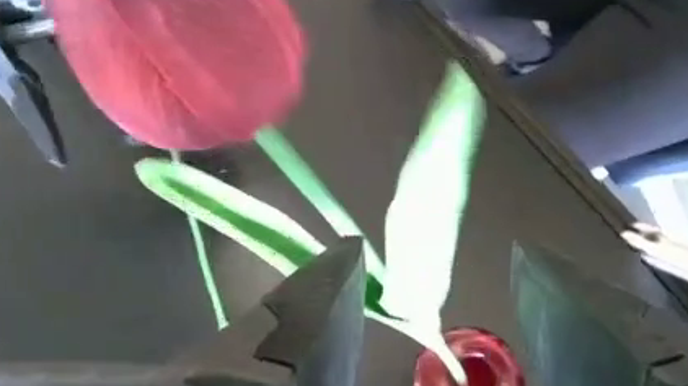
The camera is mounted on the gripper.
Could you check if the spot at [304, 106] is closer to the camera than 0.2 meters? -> no
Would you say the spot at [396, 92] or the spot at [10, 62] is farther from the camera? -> the spot at [396, 92]
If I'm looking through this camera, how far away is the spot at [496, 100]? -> around 0.429 meters
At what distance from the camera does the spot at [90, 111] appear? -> around 0.448 meters
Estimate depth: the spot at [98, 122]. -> around 0.444 meters
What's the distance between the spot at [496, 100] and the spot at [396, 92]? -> around 0.084 meters
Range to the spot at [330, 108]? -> around 0.436 meters
